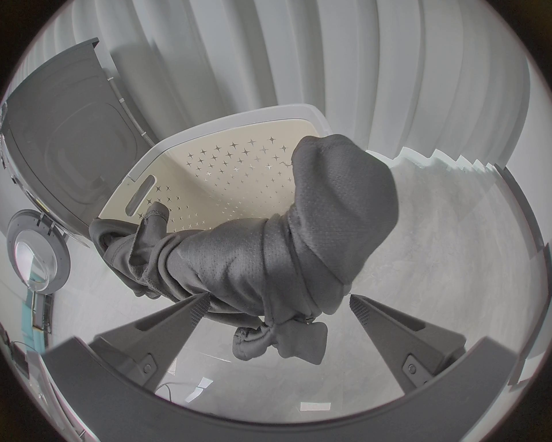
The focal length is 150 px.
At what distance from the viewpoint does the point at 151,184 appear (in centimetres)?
28.0

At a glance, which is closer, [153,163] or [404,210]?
[153,163]

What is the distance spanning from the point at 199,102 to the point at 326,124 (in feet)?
1.852

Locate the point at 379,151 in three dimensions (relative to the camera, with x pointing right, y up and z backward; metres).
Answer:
(0.483, 0.323, -0.577)

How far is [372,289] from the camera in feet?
1.105

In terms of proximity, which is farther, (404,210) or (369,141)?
(369,141)

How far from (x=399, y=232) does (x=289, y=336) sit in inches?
19.94

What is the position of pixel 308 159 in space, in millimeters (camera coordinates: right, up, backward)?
(19, 37, -86)

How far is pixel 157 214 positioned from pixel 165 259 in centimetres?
5.8

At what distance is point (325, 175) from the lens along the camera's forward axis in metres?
0.082

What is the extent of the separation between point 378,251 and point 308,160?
0.435 meters

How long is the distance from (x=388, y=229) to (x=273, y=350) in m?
0.397

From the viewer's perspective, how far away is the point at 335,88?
0.400 m

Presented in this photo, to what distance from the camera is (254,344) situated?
0.091 metres

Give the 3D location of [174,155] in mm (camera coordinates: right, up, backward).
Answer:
(-253, 161, -306)

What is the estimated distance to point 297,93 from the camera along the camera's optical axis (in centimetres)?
40.8

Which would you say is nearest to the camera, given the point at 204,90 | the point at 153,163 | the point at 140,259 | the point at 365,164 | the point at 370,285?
the point at 365,164

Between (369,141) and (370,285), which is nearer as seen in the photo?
(370,285)

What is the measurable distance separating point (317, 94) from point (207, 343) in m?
0.876

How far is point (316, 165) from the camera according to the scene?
0.084m

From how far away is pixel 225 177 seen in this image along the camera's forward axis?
36.0 centimetres

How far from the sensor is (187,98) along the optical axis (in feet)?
1.311

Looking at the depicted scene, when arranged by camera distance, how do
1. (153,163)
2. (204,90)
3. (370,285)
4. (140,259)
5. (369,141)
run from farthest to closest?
1. (369,141)
2. (204,90)
3. (370,285)
4. (153,163)
5. (140,259)
